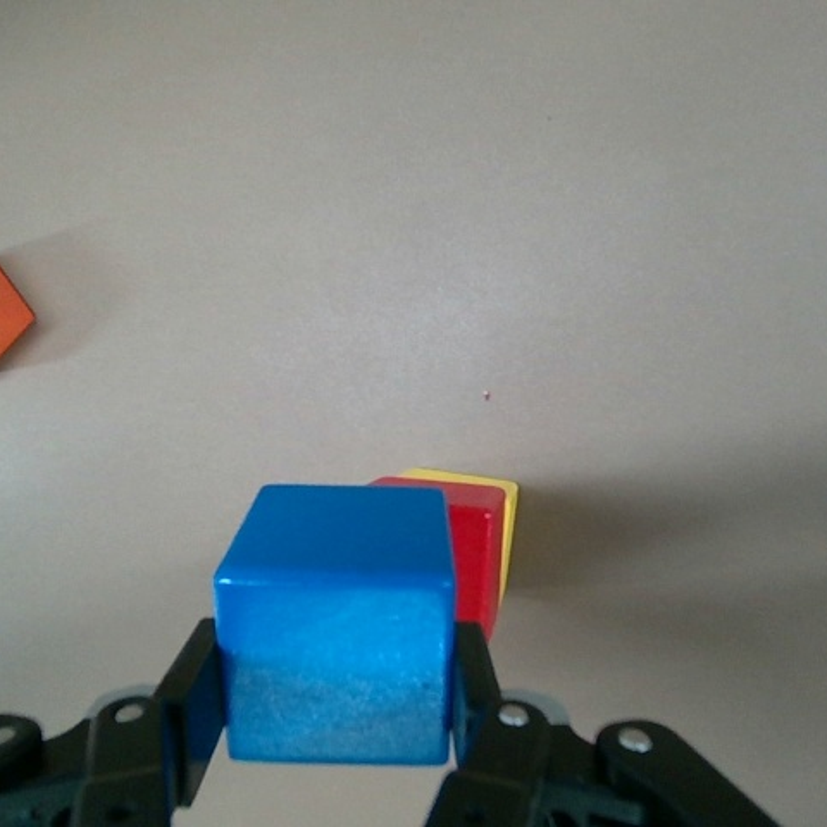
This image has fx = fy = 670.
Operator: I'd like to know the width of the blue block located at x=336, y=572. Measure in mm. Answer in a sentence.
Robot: The blue block located at x=336, y=572 has a width of 50 mm.
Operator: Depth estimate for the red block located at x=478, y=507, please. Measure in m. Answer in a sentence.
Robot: Seen from the camera, the red block located at x=478, y=507 lies at a depth of 0.209 m.
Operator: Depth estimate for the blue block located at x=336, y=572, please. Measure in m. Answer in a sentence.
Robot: From the lens, the blue block located at x=336, y=572 is about 0.141 m away.
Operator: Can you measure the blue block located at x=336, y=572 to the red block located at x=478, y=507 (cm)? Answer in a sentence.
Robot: A string stretched from the blue block located at x=336, y=572 to the red block located at x=478, y=507 would measure 7.8 cm.
